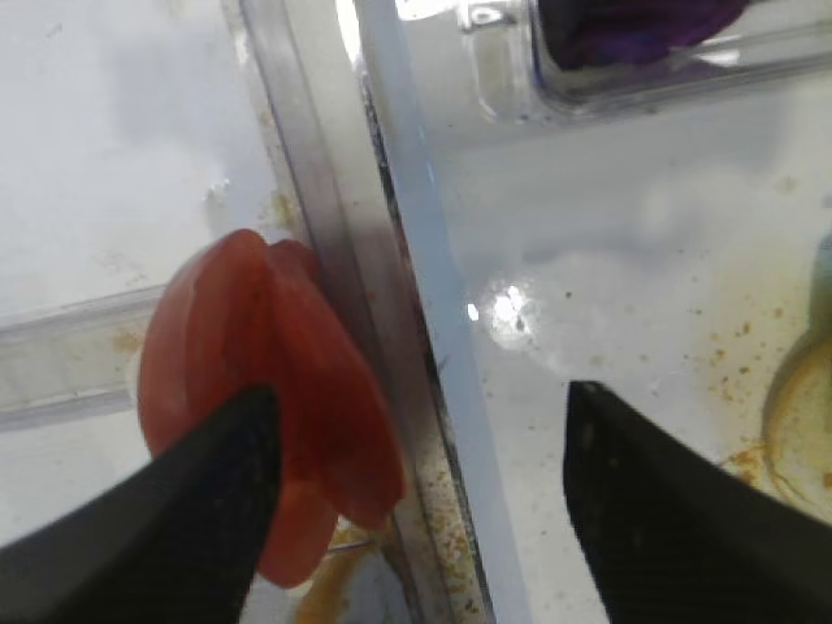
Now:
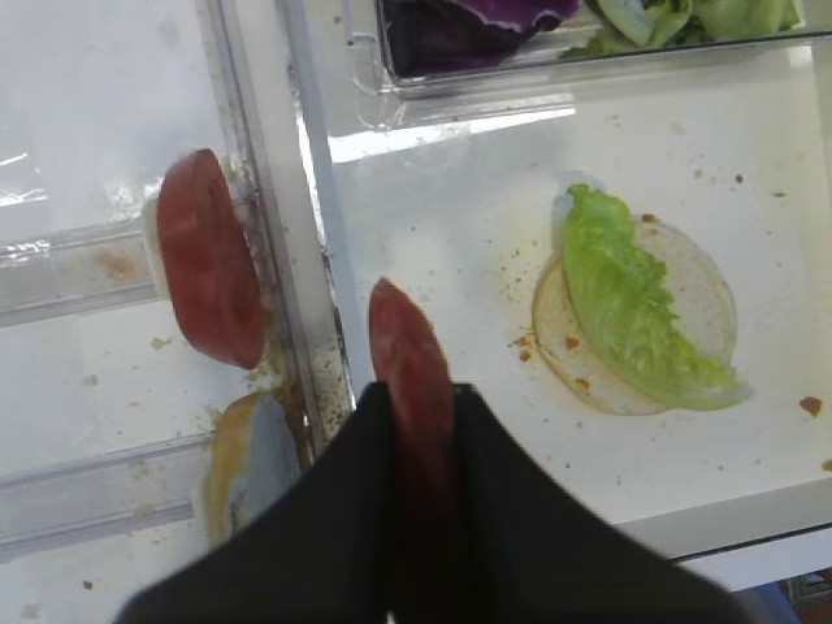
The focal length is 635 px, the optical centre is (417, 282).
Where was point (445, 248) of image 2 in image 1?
[621, 323]
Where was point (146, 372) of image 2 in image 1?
hidden
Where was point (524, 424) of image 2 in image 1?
hidden
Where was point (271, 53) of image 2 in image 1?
[331, 19]
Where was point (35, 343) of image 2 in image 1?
[63, 445]
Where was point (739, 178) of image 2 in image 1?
out of view
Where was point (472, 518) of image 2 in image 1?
on the gripper
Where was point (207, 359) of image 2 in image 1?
hidden
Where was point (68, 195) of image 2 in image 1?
[68, 257]
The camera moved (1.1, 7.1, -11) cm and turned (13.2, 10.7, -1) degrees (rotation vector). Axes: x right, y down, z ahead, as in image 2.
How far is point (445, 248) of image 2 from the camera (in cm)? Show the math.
Match in image 1: (621, 323)
Lens distortion: small
Corrected for the turn = (621, 323) rotated by (-13.2, -10.7, 1) degrees = (499, 473)
Shift in y = 473 - 248 = 225 px
Pixels from centre = 473 - 282 = 191 px
Depth = (focal length * move down - pixels from centre * move ahead) / shift = (635 * 7.1 - 191 * (-11)) / 225 = (4508.5 - (-2101)) / 225 = 6609.5 / 225 = 29.4 cm
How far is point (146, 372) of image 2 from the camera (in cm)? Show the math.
Match in image 1: hidden, so can't triangulate
Depth by eye ~ 28.9 cm
